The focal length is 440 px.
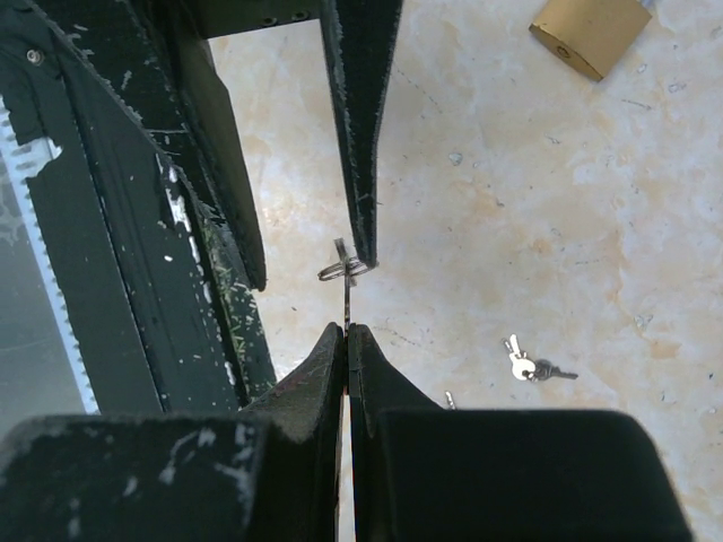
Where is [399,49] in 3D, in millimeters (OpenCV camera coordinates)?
(25, -151, 294)

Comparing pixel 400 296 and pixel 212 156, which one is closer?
pixel 212 156

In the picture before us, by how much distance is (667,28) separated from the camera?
0.28 m

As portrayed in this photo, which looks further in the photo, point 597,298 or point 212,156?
point 597,298

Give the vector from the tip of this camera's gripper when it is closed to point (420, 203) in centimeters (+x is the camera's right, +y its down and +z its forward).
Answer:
(4.5, -6.9, 15.8)

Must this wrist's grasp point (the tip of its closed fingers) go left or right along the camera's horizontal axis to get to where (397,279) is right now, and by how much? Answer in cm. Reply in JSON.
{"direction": "right", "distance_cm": 2.9}

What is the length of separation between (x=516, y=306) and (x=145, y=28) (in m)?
0.28

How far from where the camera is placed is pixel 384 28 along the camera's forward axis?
0.09m

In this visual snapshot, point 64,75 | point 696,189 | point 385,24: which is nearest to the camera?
point 385,24

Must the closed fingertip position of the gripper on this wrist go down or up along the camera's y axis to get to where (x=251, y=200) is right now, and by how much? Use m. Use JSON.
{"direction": "up", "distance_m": 0.042}

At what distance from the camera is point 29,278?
341 millimetres

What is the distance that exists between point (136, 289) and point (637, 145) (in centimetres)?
36.8

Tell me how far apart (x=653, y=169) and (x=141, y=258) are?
14.35 inches

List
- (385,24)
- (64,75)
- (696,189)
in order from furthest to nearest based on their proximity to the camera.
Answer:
(64,75), (696,189), (385,24)

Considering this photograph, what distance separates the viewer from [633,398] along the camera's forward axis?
1.022ft

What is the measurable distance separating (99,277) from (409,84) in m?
0.27

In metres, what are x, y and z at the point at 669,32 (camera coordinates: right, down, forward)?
(0.194, -0.153, 0.276)

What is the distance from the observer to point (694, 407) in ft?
1.01

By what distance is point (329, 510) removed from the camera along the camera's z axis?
0.06 metres

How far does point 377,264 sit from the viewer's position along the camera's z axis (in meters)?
0.32

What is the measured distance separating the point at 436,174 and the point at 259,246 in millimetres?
201

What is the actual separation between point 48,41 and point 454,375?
0.38 m

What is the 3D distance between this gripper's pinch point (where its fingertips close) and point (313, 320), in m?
0.18

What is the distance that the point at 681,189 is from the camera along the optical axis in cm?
28.9

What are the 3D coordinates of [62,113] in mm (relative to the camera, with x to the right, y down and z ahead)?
(-216, -117, 317)

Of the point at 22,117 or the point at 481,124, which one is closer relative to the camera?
the point at 481,124

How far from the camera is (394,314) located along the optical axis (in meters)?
0.32
